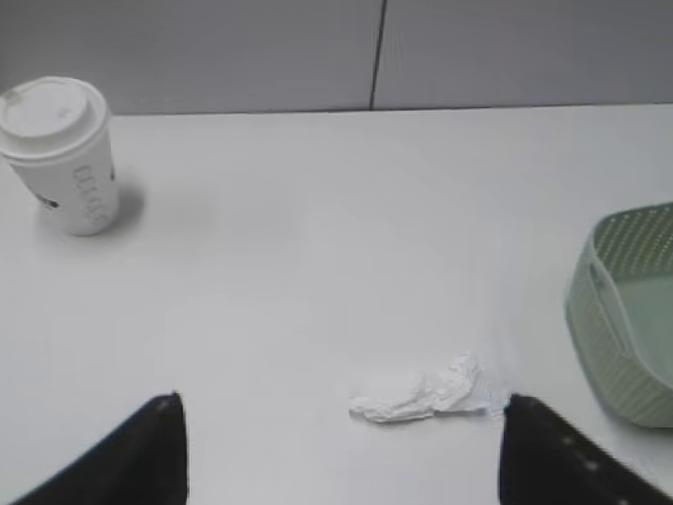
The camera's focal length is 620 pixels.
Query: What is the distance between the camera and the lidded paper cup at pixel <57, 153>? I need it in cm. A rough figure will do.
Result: 45cm
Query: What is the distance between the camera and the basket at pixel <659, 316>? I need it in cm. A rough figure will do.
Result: 51cm
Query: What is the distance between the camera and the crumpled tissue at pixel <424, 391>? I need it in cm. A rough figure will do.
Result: 46cm
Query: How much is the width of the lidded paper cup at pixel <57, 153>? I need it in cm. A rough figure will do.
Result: 8cm
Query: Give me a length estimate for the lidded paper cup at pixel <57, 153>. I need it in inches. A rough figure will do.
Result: 5in
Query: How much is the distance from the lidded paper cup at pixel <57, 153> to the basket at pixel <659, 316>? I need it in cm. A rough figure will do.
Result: 48cm
